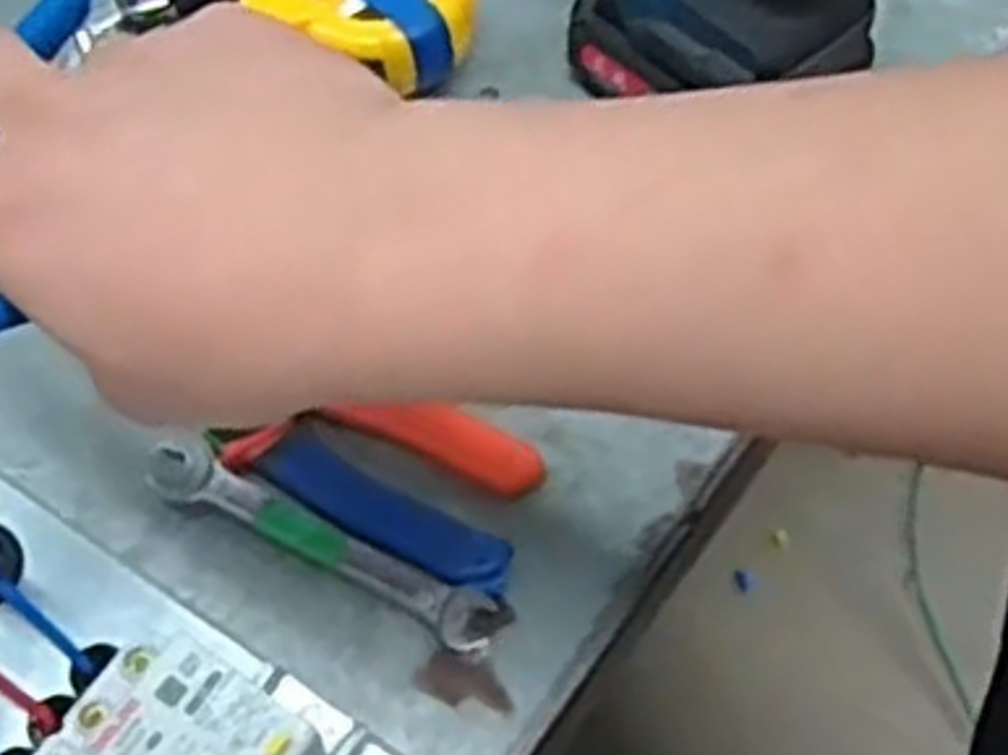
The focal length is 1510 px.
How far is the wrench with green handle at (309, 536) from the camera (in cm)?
46.3
